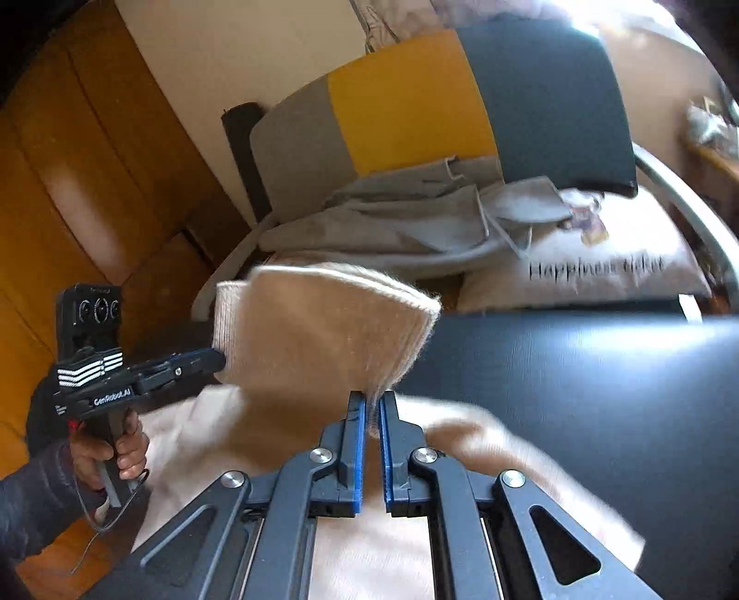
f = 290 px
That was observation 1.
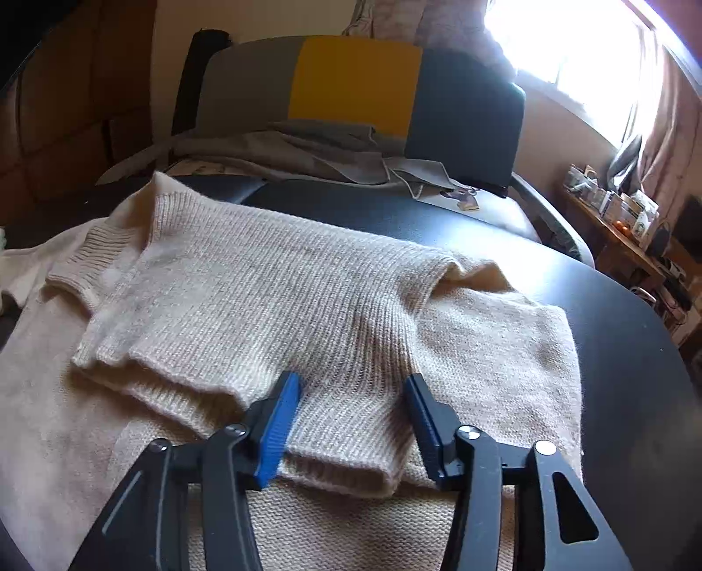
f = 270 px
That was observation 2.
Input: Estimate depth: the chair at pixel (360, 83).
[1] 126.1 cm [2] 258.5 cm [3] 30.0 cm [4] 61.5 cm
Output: 4
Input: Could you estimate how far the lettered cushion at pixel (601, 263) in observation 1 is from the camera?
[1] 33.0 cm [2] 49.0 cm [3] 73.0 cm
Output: 1
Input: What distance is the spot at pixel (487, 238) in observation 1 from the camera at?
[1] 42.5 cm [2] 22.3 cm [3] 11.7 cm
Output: 1
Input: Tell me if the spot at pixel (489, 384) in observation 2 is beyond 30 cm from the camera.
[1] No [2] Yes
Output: 1
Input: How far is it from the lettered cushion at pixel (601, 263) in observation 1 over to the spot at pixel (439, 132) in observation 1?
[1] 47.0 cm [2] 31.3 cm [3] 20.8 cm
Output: 1
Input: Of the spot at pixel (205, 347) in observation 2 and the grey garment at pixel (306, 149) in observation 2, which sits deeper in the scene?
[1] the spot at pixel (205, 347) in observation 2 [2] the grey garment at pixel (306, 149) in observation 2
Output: 2
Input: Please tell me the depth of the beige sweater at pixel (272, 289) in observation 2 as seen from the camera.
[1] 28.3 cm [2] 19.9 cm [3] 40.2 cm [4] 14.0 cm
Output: 4
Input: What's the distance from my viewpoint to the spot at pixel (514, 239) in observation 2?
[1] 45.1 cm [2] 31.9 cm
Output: 2
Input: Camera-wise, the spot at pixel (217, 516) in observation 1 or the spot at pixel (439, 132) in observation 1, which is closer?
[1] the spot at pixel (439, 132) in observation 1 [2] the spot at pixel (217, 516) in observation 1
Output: 2
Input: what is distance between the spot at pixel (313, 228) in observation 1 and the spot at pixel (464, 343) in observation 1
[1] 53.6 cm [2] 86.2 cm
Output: 1
